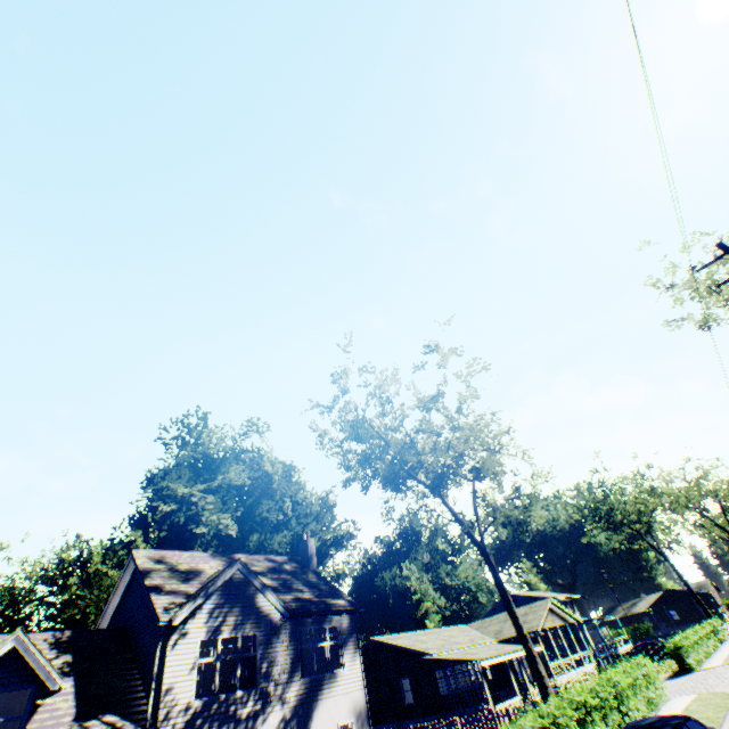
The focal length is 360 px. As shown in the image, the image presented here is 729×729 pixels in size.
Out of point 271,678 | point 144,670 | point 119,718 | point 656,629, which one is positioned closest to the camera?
point 119,718

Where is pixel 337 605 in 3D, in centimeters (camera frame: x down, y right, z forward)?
(1349, -150, 2041)

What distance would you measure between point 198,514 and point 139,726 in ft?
102

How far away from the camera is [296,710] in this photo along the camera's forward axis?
52.5 ft

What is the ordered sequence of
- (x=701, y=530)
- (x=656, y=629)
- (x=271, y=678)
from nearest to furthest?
1. (x=271, y=678)
2. (x=656, y=629)
3. (x=701, y=530)

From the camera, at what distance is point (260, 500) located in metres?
48.5

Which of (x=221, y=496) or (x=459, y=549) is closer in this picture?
(x=221, y=496)

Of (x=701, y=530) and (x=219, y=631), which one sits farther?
(x=701, y=530)

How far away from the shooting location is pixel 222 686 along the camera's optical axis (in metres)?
15.0

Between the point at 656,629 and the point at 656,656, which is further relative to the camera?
the point at 656,629

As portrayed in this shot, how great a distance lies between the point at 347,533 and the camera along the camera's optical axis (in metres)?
59.9

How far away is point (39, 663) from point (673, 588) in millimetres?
93738

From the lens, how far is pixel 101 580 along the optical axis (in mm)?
31094

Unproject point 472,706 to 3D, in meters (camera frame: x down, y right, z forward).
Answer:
(23.80, 7.48, 25.34)

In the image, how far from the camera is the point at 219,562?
21359 mm

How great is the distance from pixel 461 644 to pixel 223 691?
24315 mm

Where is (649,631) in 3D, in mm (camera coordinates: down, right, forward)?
(46488, 49660, 63438)

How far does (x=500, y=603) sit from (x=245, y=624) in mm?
54238

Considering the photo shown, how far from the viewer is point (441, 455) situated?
24.8 metres

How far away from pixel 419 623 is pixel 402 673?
104ft

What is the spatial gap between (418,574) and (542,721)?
6314 centimetres

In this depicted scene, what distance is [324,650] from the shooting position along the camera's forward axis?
21.2 m

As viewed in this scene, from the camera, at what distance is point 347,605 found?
20.8 m
